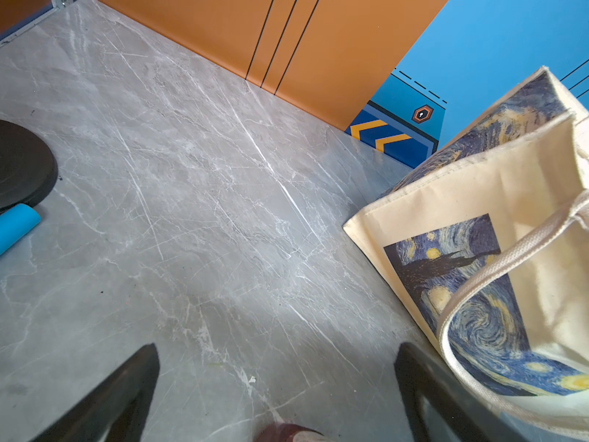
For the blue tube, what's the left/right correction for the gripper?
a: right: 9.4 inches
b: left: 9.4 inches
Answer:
b
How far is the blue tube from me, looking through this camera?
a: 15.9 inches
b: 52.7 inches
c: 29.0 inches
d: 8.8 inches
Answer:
d
